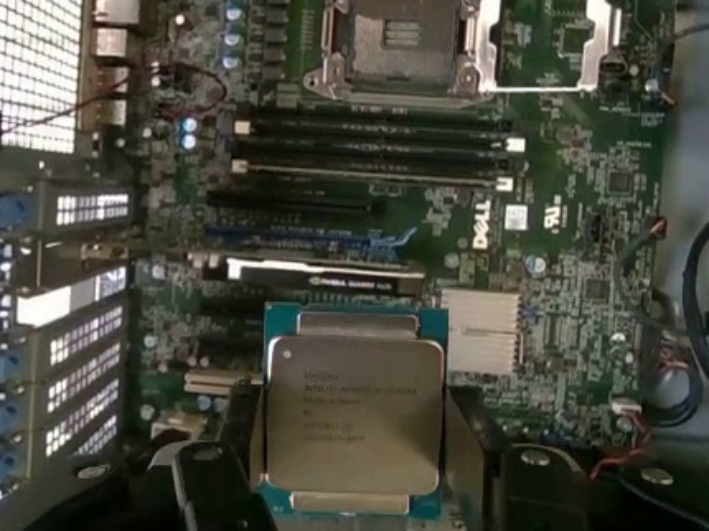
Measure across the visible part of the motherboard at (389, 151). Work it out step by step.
True size ≈ 30.3 cm
Edge pixels: (104, 145), (661, 158)
Apparent size = √((661 - 104)² + (158 - 145)²) = 557 px
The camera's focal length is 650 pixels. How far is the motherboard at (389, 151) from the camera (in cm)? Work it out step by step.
Depth = focal length × true size / apparent size = 650 × 30.3 / 557 = 35.4 cm
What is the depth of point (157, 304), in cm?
37.1
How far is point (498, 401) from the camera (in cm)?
35.9
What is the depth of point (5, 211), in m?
0.252
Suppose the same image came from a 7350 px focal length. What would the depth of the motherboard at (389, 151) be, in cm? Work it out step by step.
Depth = focal length × true size / apparent size = 7350 × 30.3 / 557 = 399.8 cm
